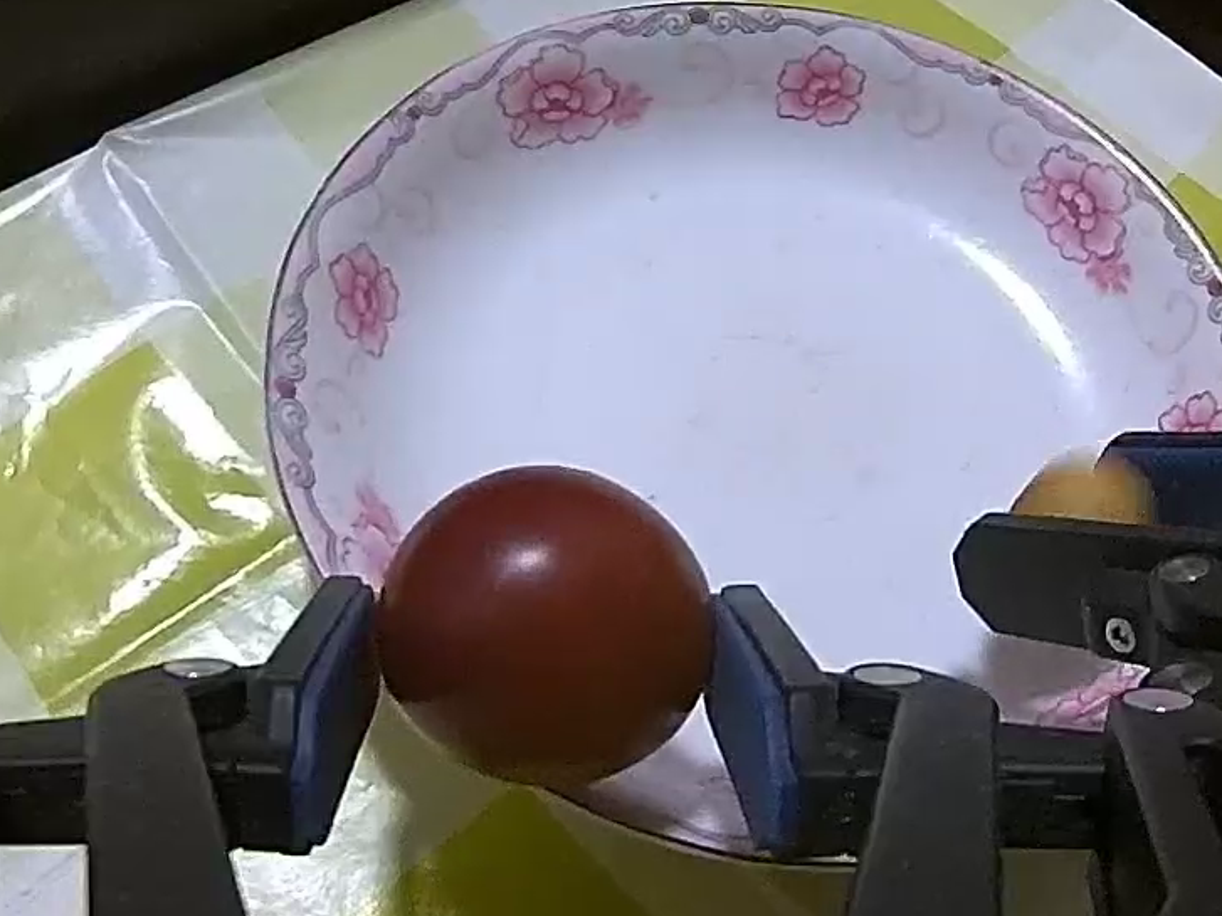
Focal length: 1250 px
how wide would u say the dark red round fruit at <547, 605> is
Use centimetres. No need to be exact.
That'd be about 4 cm.
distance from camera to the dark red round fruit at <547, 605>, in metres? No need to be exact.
0.13 m or so.
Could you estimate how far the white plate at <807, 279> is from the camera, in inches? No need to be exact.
Approximately 10 in.
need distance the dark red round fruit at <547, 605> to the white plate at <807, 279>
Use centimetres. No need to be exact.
Around 14 cm, point to point.
